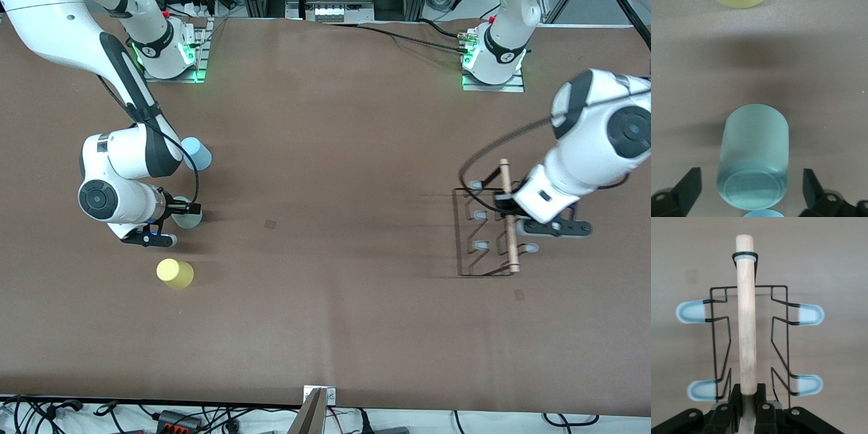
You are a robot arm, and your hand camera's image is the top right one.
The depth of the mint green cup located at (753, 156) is 5 in.
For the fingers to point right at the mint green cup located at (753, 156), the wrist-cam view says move up.
